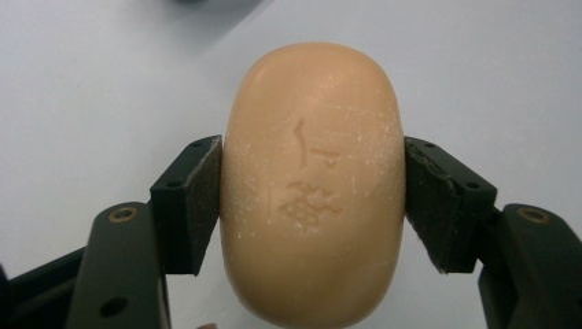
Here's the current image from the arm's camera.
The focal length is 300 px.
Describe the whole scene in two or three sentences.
A two-fingered black gripper holds a rounded, peach-orange bar of soap with faint markings pressed into its face. Behind it is a plain, pale grey surface. A blurry dark shape and a soft shadow are visible near the top edge.
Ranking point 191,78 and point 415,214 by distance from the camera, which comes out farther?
point 191,78
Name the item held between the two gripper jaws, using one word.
Soap
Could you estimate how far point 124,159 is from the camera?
roughly 0.192m
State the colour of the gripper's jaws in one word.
Black
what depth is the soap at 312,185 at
roughly 0.076m
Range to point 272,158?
roughly 0.078m
